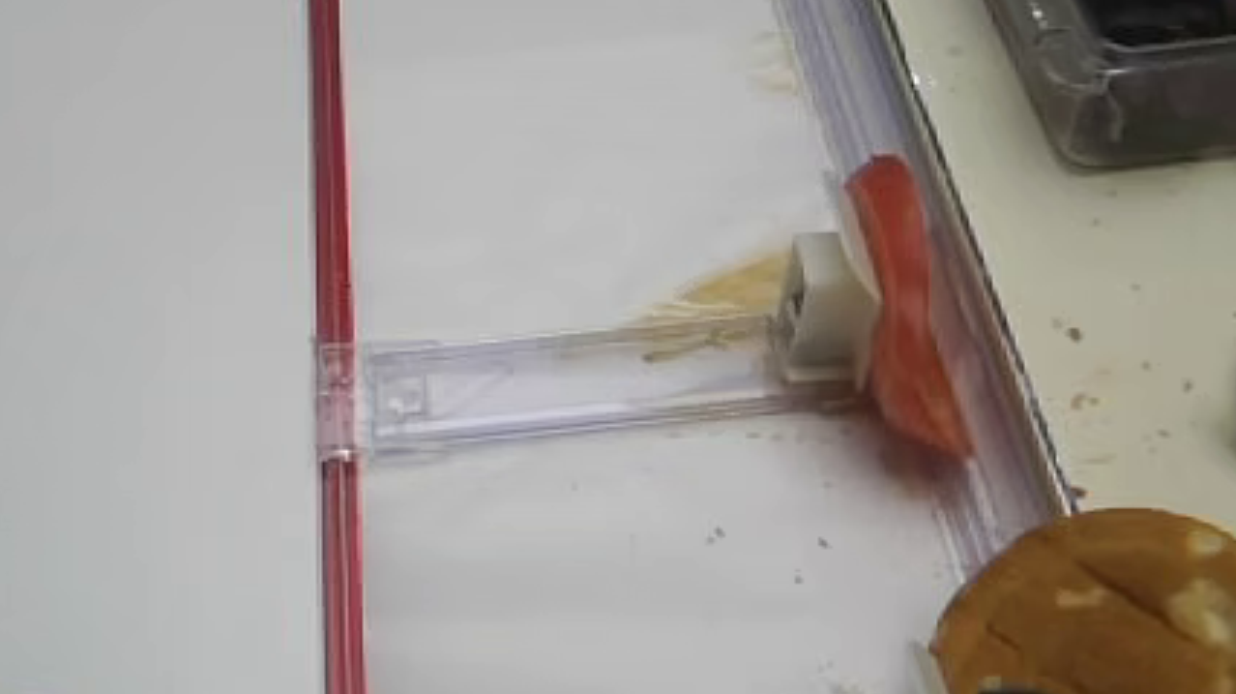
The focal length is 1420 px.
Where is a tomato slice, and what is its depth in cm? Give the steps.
Pixel: (909, 384)
Edge pixels: (869, 164), (927, 445)
Size in pixels = √((927 - 869)² + (445 - 164)²) = 287 px
Actual size ≈ 7.8 cm
Depth = focal length · actual size / size in pixels = 1420 · 7.8 / 287 = 38.6 cm
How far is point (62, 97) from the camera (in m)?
0.483
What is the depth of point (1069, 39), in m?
0.415
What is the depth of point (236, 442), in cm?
40.1
